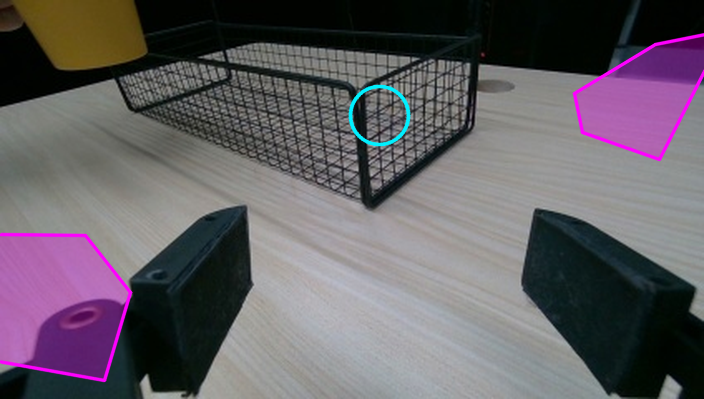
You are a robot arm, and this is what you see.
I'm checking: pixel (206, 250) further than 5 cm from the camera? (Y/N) Y
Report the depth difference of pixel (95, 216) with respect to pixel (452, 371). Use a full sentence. The depth gap between pixel (452, 371) and the farther pixel (95, 216) is 11.1 cm.
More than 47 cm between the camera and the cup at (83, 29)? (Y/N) N
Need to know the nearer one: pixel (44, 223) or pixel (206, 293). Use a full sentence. Of pixel (44, 223) and pixel (206, 293), the camera is closer to pixel (206, 293).
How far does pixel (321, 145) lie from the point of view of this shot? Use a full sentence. The z-distance from the camera to pixel (321, 145) is 30.8 cm.
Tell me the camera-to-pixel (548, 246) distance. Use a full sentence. Relative to the camera, pixel (548, 246) sits at a depth of 8.6 cm.
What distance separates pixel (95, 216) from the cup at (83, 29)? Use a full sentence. A straight line from pixel (95, 216) to the cup at (83, 29) would be 12.1 cm long.
